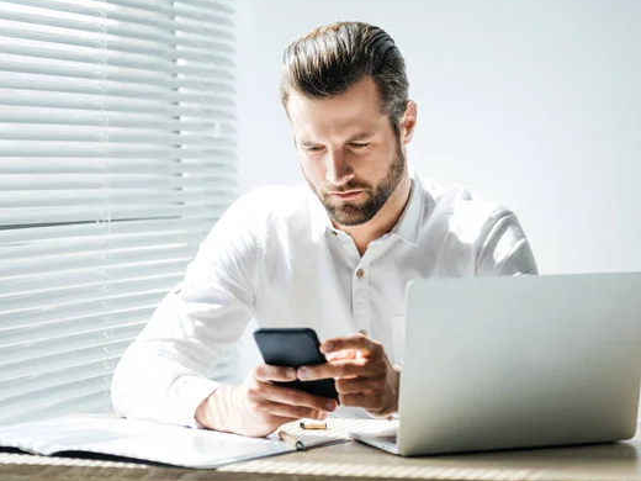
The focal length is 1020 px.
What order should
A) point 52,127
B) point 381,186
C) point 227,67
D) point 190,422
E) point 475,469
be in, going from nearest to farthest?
point 475,469 → point 190,422 → point 381,186 → point 52,127 → point 227,67

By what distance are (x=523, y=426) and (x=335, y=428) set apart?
354 millimetres

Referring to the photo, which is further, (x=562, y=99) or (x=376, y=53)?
(x=562, y=99)

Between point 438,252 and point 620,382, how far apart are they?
84 centimetres

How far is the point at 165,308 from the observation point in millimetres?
2217

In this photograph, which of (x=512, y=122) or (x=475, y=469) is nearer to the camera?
(x=475, y=469)

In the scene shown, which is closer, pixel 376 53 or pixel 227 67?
pixel 376 53

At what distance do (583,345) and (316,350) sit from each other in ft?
1.29

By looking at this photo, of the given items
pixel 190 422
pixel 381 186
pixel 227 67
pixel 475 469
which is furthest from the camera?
pixel 227 67

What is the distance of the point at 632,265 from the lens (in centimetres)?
322

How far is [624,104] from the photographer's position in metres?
3.19

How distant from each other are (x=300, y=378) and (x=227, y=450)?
0.15 meters

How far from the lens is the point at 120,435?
1631 millimetres

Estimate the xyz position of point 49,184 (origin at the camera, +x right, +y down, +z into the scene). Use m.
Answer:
(-0.72, -0.15, 2.73)

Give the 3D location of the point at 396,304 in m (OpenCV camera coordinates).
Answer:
(0.17, 0.15, 2.35)

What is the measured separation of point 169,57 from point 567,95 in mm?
1274

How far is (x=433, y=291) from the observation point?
1.39 m

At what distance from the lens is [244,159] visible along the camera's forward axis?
369 centimetres

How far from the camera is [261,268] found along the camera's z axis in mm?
2397

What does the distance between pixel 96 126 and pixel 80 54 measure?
219mm

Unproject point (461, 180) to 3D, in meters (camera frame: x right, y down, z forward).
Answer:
(0.47, -0.20, 3.44)

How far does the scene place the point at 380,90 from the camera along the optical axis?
2.27 metres

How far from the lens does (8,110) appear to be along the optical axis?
2.65 m
